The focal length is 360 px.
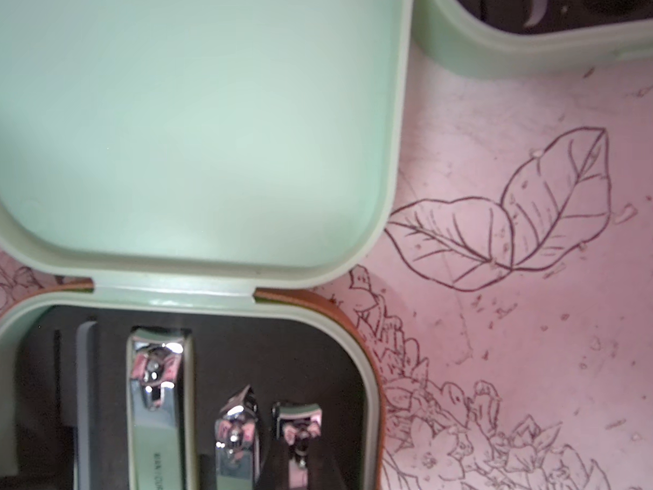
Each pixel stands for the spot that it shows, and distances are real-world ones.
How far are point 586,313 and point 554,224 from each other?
0.026m

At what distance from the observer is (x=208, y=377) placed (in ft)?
0.322

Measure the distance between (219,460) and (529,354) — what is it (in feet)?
0.308

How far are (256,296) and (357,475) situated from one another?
0.054 meters

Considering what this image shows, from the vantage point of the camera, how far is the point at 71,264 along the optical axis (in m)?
0.088

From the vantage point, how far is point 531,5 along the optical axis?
0.300 feet

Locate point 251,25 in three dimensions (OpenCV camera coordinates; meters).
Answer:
(-0.018, -0.047, 0.083)

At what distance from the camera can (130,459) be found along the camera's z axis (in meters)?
0.097

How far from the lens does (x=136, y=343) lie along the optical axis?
0.310 ft

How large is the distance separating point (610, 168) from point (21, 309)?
164 mm

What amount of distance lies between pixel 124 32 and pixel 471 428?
138 mm

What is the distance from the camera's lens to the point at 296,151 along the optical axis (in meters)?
0.089

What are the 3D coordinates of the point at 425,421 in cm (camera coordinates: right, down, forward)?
(3.0, 5.0, 11.3)

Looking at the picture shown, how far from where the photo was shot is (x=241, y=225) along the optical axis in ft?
0.303

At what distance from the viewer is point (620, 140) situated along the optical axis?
109mm

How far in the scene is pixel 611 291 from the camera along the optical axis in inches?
4.40

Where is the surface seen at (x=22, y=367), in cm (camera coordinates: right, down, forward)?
(-8.6, 3.2, 9.5)

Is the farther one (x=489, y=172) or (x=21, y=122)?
(x=489, y=172)

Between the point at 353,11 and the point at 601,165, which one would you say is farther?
the point at 601,165

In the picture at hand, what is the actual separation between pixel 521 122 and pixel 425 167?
2.9 centimetres
